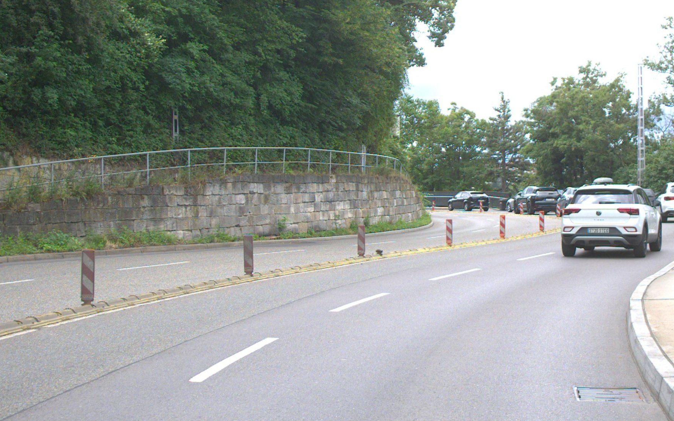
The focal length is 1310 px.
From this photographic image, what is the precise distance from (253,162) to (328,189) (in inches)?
113

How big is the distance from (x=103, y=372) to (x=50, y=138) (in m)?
21.6

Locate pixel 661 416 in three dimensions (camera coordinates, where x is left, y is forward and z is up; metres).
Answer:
(-2.24, 9.03, -1.41)

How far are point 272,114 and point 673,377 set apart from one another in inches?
1295

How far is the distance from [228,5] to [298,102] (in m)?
5.59

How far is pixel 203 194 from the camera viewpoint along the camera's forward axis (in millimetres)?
34486

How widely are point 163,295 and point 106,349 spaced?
17.3 feet

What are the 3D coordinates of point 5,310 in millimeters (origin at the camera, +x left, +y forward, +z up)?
(3961, 15634, -1192)

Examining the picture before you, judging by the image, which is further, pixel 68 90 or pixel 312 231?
pixel 312 231

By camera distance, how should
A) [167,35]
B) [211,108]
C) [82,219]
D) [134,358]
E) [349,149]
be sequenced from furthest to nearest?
1. [349,149]
2. [211,108]
3. [167,35]
4. [82,219]
5. [134,358]

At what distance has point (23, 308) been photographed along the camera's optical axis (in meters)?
16.1

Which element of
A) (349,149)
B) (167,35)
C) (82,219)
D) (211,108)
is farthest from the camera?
(349,149)

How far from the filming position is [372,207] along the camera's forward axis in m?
46.0

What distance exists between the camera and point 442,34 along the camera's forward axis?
53425 mm

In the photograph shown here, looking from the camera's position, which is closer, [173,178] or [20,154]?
[20,154]

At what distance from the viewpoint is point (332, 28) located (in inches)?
1792

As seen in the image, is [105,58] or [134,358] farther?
[105,58]

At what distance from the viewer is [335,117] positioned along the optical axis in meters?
46.4

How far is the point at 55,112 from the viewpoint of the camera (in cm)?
3207

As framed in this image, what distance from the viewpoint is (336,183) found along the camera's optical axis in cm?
4256

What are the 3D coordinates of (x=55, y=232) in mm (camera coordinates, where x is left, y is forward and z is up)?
(6131, 28513, -468)

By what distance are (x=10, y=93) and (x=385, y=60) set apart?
2417 cm

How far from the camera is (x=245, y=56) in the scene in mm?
38742
